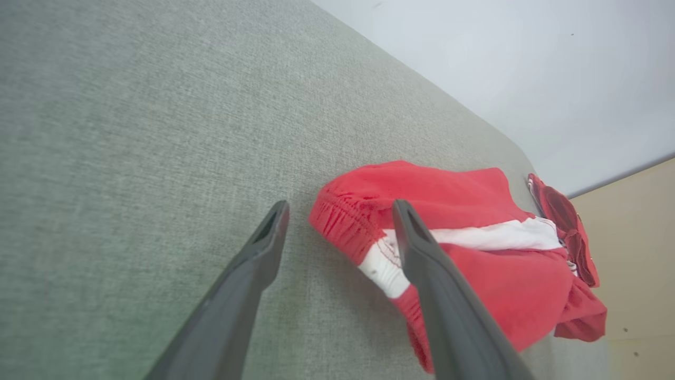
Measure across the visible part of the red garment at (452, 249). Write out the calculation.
Real size ~ 14.1 cm
Edge pixels: (385, 163), (527, 346)
Size in pixels = sqrt((527 - 385)**2 + (346 - 163)**2) = 232 px
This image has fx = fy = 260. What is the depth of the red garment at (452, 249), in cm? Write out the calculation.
Depth = focal length * real size / size in pixels = 260 * 14.1 / 232 = 15.8 cm
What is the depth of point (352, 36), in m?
0.304
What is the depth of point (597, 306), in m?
0.207
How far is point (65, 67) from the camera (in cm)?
11.0
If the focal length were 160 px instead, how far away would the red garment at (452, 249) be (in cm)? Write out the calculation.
Depth = focal length * real size / size in pixels = 160 * 14.1 / 232 = 9.7 cm
